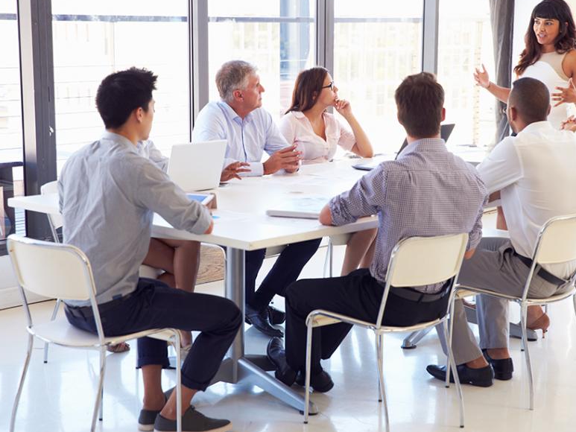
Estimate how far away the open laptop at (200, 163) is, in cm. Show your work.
Endpoints: (167, 166), (224, 166)
True size ≈ 22.9 cm
Size in pixels = 224 − 167 = 57 px
Focal length ≈ 850 px
Depth = focal length × true size ÷ size in pixels = 850 × 22.9 ÷ 57 = 341.5 cm
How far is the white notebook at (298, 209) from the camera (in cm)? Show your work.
Endpoints: (265, 213), (330, 197)
True size ≈ 24.7 cm
Size in pixels = √((330 − 265)² + (213 − 197)²) = 67 px
Depth = focal length × true size ÷ size in pixels = 850 × 24.7 ÷ 67 = 313.4 cm
